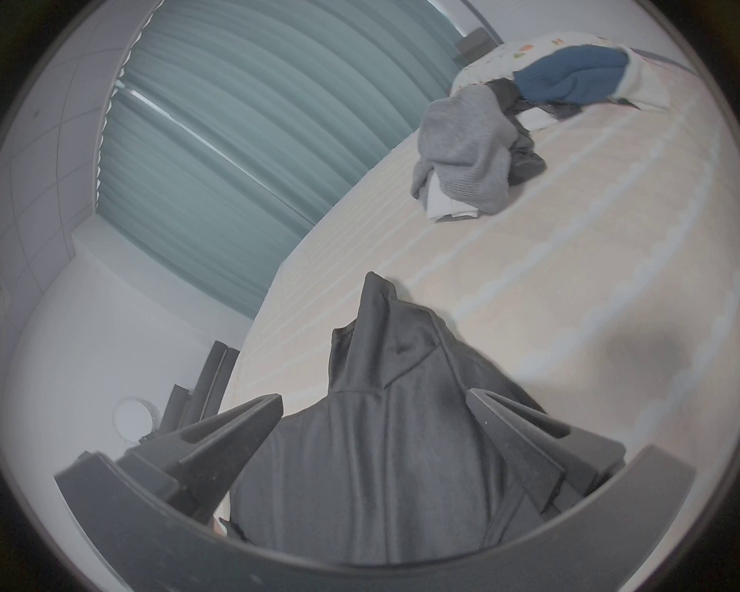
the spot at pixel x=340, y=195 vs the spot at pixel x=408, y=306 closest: The spot at pixel x=408, y=306
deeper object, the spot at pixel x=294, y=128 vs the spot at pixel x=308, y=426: The spot at pixel x=294, y=128
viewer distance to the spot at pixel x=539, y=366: 10.8cm
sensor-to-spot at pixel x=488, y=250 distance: 19.1cm
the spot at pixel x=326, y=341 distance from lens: 33.4cm
